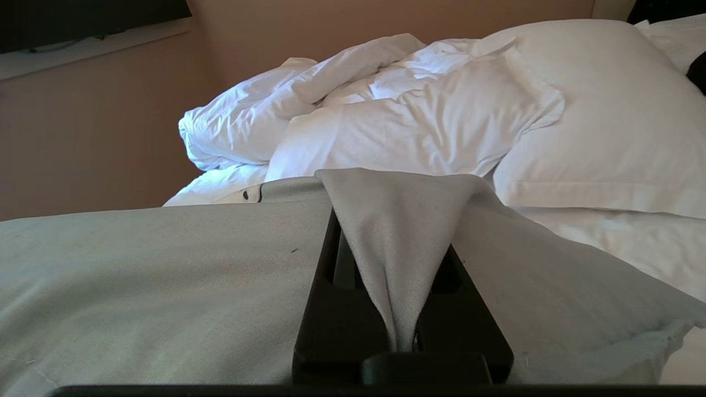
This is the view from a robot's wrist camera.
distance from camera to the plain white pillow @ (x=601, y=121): 645 millimeters
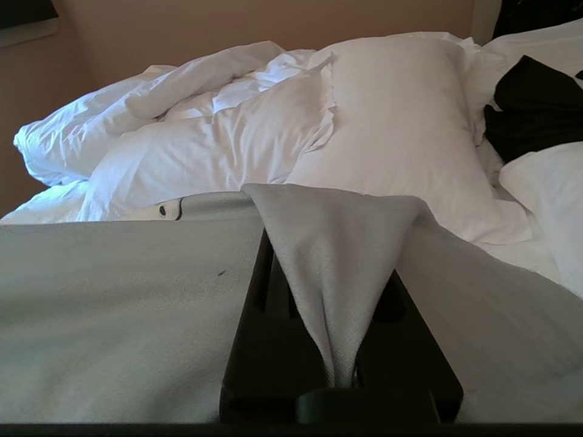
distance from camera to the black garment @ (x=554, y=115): 815 millimeters
